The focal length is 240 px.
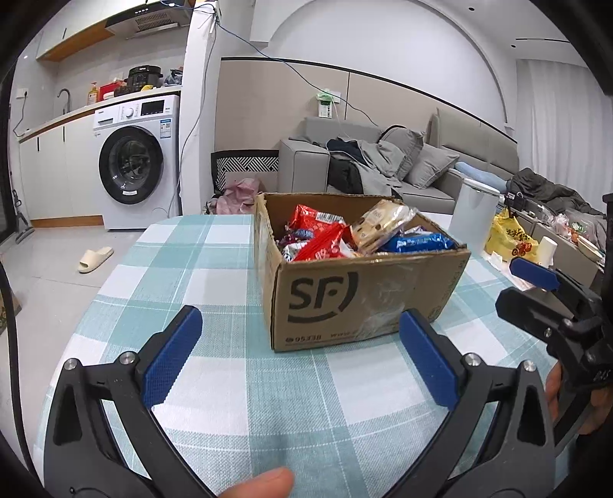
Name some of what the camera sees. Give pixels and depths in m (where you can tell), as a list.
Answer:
- brown cardboard SF box (356,303): 0.219 m
- yellow bag (510,238)
- beige biscuit pack (383,224): 0.248 m
- washing machine (136,169): 1.405 m
- blue pack (416,242): 0.238 m
- teal checked tablecloth (199,268): 0.367 m

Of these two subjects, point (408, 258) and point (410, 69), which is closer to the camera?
point (408, 258)

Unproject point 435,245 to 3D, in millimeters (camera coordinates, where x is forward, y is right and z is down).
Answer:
(237, 154, 6)

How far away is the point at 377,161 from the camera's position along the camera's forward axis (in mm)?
1803

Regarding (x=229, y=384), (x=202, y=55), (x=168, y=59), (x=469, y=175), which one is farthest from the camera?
(x=469, y=175)

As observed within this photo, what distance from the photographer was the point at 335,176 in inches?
59.95

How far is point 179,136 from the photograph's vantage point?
1.398m

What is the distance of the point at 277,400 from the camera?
0.187 metres

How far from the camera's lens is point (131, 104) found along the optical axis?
3.649 ft

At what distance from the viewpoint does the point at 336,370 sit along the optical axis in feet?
0.736

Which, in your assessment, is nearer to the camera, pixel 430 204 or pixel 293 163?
pixel 293 163

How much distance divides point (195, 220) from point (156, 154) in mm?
1178

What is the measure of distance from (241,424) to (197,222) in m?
0.466

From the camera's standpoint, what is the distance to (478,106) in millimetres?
2300

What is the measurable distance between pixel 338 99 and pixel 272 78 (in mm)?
736

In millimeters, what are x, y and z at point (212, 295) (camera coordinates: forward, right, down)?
(315, -125, 77)

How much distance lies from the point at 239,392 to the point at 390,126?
113.86 inches

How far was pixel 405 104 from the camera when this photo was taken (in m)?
2.287
